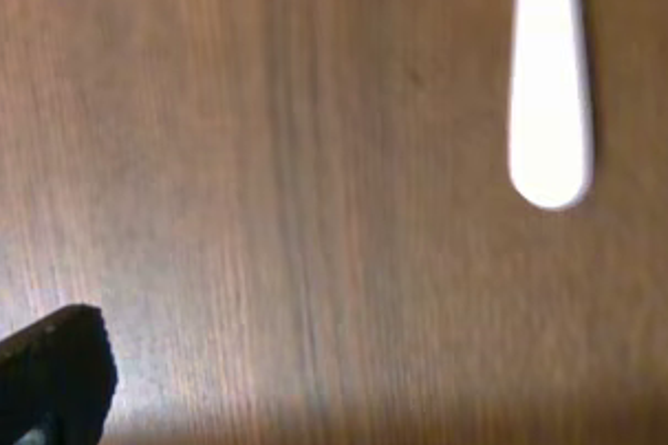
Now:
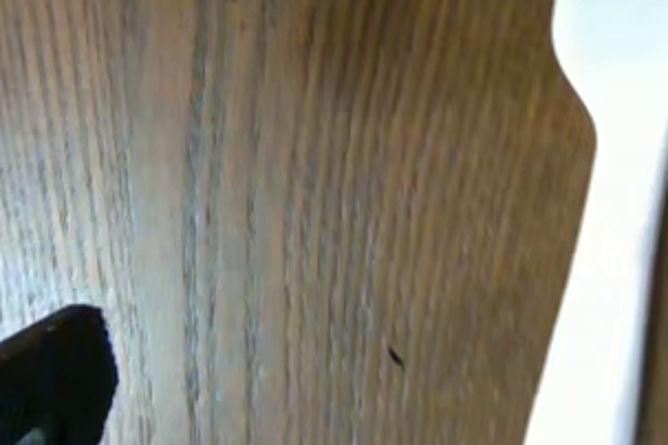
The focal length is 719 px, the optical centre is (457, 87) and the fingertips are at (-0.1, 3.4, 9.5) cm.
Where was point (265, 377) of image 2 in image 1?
[327, 109]
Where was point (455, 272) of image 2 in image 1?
[448, 0]
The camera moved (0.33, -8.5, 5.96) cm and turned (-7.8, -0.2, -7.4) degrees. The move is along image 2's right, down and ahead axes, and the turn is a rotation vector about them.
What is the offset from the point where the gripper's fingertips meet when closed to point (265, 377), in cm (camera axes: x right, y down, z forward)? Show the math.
Same point in image 1: (327, 109)
Lens distortion: small
With the camera's turn undone = (327, 109) rotated by (7.8, 0.2, 7.4) degrees = (333, -6)
Shift in y = -6 - 377 = -383 px
Pixels from centre = -6 - 87 = -93 px
Depth = (focal length · move down - pixels from centre · move ahead) / shift = (719 · (-8.5) - (-93) · 5.96) / (-383) = (-6111.5 - (-554.28)) / (-383) = -5557.22 / (-383) = 14.5 cm
Right of the camera = (x - centre x) · depth / focal length = (265 - 457) · 14.5 / 719 = -3.9 cm
Down from the camera = (y - centre y) · depth / focal length = (377 - 87) · 14.5 / 719 = 5.8 cm
From the fingertips = (right, down, depth) - fingertips = (-3.9, 5.8, 14.5) - (-0.1, 3.4, 9.5) = (-3.8, 2.4, 5.0) cm
Would the fingertips close on that exact spot? no
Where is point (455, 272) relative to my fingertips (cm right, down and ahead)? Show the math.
Same point in image 1: (448, 0)
Lens distortion: small
With the camera's turn undone = (448, 0) rotated by (7.8, 0.2, 7.4) degrees = (468, -102)
Shift in y = -102 - 272 = -374 px
Pixels from centre = -102 - 87 = -189 px
Depth = (focal length · move down - pixels from centre · move ahead) / shift = (719 · (-8.5) - (-189) · 5.96) / (-374) = (-6111.5 - (-1126.44)) / (-374) = -4985.06 / (-374) = 13.3 cm
Right of the camera = (x - centre x) · depth / focal length = (455 - 457) · 13.3 / 719 = 0.0 cm
Down from the camera = (y - centre y) · depth / focal length = (272 - 87) · 13.3 / 719 = 3.4 cm
From the fingertips = (right, down, depth) - fingertips = (0.0, 3.4, 13.3) - (-0.1, 3.4, 9.5) = (0.1, 0.0, 3.8) cm
Would the fingertips close on that exact spot? no
